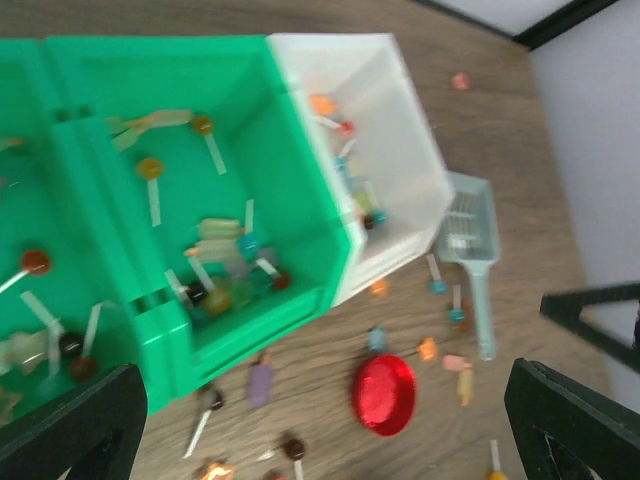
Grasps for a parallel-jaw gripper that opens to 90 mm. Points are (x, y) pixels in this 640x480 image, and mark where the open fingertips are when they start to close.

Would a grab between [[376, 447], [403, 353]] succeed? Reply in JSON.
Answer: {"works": true}

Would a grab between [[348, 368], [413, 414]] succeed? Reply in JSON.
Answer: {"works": true}

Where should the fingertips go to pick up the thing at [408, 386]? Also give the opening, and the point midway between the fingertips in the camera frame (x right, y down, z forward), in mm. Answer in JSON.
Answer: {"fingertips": [[376, 449], [387, 342]], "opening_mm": 87, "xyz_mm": [50, 128, 333]}

